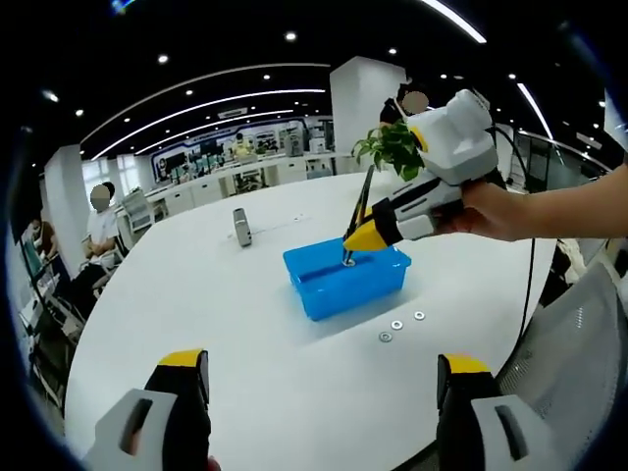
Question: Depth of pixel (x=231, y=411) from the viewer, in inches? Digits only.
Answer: 6.2

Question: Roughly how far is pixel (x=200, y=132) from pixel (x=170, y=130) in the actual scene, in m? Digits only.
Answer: 0.852

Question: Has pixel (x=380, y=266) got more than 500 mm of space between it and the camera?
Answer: no

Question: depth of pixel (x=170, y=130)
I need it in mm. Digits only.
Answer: 3262

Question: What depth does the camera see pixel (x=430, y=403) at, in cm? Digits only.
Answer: 15.0

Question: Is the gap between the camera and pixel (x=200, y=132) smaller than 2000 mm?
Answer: no

